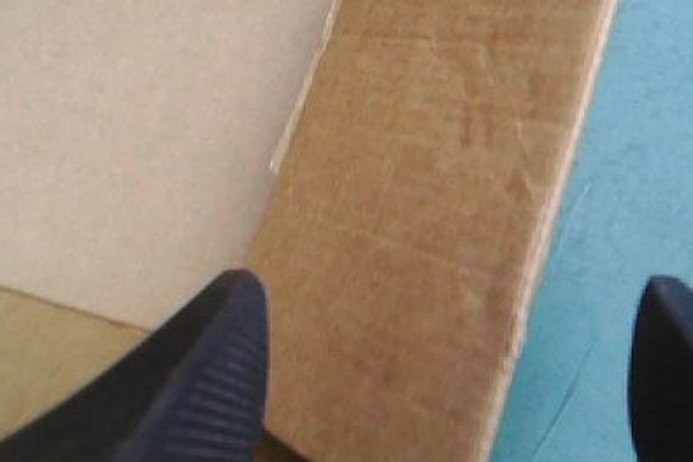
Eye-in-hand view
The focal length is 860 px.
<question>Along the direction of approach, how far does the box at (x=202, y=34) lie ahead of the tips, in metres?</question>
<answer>0.174 metres</answer>
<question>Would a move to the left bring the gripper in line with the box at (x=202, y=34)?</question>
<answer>Yes</answer>
